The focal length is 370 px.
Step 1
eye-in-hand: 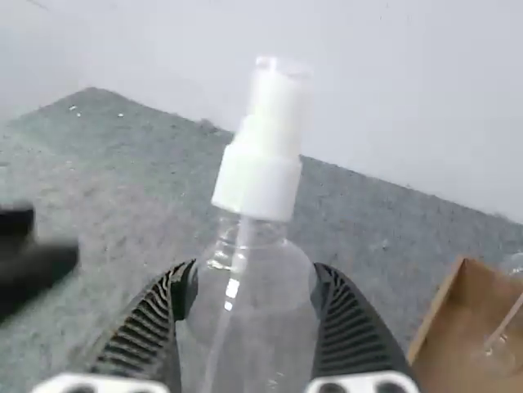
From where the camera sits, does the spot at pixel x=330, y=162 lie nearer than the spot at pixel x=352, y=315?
No.

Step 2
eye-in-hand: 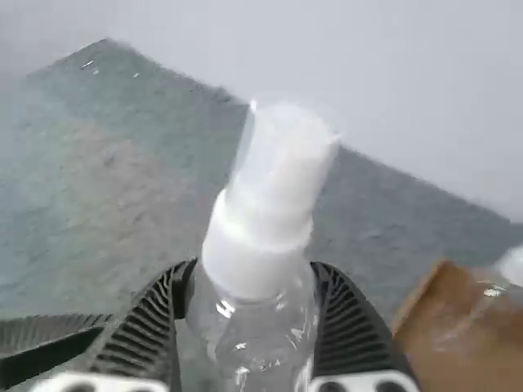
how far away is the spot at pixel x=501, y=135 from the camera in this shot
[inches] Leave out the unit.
20.4

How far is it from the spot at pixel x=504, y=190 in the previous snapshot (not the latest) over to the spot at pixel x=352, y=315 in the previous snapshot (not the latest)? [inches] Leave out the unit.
21.0

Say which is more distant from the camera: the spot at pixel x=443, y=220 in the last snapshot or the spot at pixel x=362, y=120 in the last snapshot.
spot at pixel x=362, y=120 in the last snapshot

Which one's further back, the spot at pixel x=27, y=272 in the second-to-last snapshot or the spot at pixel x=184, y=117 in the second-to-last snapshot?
spot at pixel x=184, y=117 in the second-to-last snapshot

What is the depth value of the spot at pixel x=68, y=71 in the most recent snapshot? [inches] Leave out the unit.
28.0

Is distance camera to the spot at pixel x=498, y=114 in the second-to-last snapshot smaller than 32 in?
Yes.

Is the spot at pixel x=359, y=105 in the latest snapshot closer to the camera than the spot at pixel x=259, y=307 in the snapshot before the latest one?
No.

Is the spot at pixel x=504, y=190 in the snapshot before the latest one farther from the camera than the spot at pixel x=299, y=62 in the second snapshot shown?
No.

